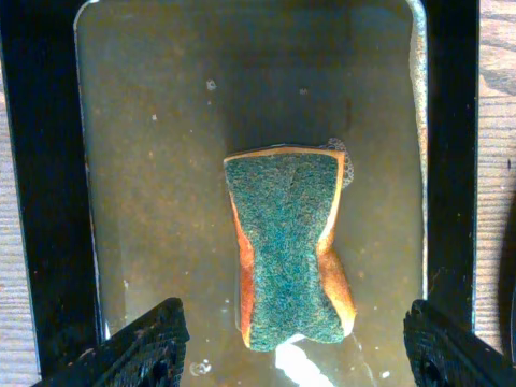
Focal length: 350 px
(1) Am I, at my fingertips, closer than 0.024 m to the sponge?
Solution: No
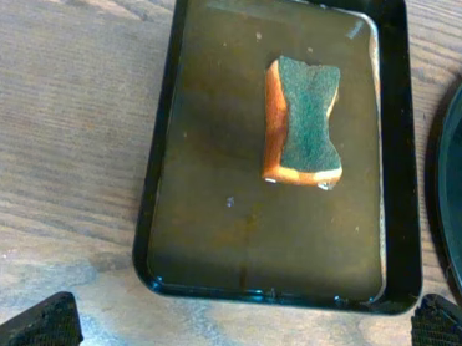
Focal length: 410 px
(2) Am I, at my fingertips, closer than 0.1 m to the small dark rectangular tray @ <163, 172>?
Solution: No
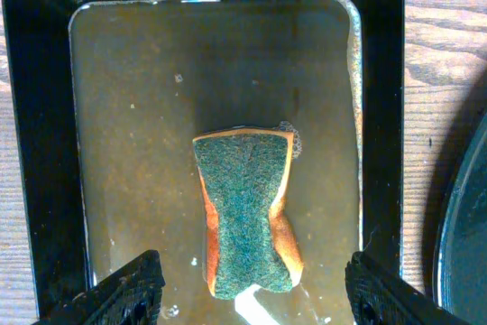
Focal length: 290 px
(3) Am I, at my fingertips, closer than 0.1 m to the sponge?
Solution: Yes
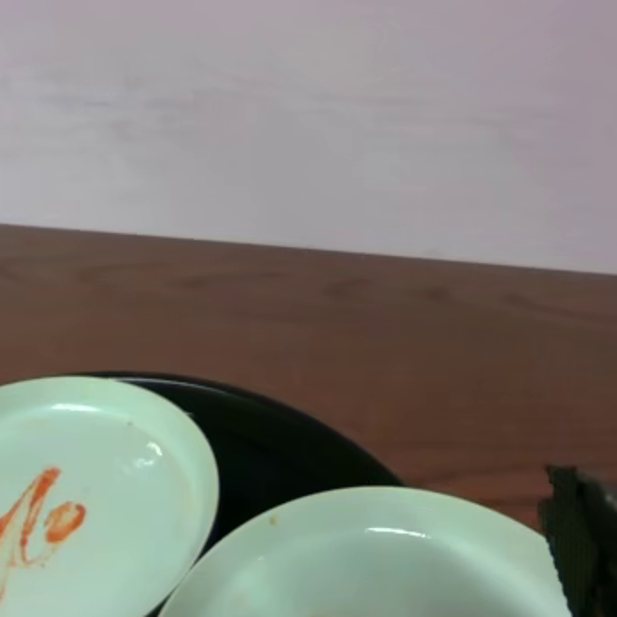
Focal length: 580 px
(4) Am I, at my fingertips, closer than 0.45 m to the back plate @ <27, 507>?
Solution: Yes
